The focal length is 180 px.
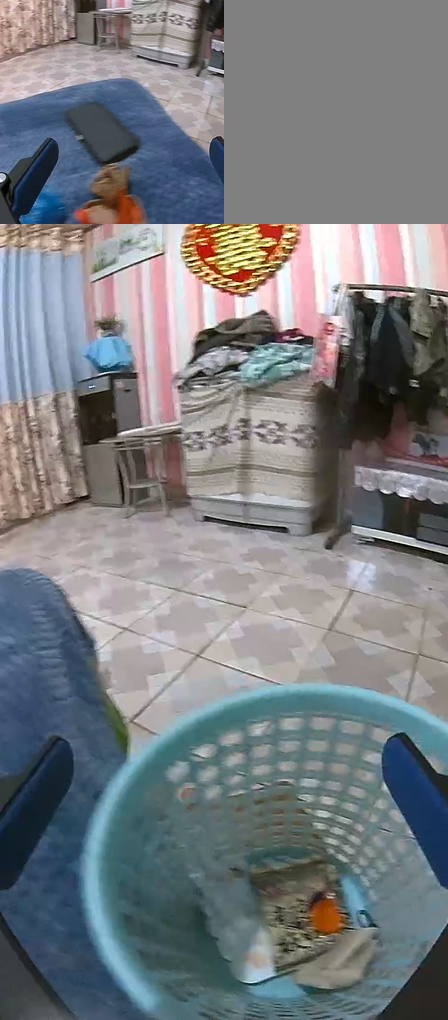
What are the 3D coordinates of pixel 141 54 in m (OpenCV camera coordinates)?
(0.352, -0.693, 2.132)

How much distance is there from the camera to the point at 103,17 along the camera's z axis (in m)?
2.40

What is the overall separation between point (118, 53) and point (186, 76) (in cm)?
97.8

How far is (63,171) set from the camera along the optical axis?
27.9cm

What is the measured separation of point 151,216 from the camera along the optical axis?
0.21 meters

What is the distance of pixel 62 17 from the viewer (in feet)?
8.43

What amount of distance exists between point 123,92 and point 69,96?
13.2 cm

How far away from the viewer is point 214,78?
174.7cm

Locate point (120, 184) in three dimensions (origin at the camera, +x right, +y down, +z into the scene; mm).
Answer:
(9, 93, 227)

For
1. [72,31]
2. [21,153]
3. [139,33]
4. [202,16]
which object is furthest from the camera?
[72,31]

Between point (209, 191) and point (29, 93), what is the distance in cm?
155.0

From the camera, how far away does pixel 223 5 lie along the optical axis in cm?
128.3

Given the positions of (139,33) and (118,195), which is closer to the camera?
(118,195)

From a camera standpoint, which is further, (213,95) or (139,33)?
(139,33)

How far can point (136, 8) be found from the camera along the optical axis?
1.88 meters

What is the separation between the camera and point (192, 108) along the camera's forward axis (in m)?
1.29

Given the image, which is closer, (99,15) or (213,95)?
(213,95)

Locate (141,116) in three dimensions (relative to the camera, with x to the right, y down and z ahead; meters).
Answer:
(0.061, 0.010, 0.383)

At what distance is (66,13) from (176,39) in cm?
181.9

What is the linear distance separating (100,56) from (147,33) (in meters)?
0.66

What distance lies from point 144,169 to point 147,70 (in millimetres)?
1713

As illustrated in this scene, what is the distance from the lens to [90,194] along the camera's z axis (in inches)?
9.66

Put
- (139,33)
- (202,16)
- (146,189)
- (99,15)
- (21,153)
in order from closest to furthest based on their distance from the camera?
1. (146,189)
2. (21,153)
3. (202,16)
4. (139,33)
5. (99,15)
